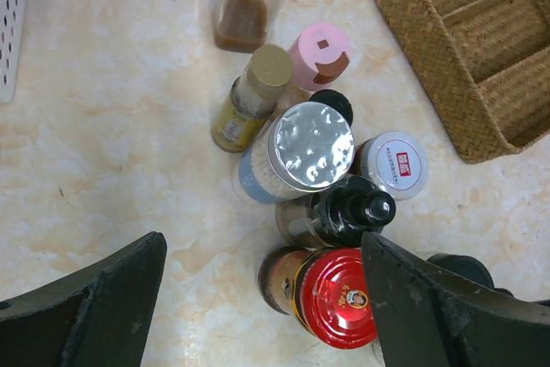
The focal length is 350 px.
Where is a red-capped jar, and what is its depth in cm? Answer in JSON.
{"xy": [312, 282], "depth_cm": 22.9}
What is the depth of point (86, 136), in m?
0.333
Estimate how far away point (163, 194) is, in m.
0.344
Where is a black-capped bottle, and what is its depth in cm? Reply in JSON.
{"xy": [324, 219], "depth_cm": 26.8}
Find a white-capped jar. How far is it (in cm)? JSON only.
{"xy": [391, 162], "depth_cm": 30.1}
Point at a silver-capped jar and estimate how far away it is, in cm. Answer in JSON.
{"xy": [297, 159], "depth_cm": 22.2}
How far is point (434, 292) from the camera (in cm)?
8.6
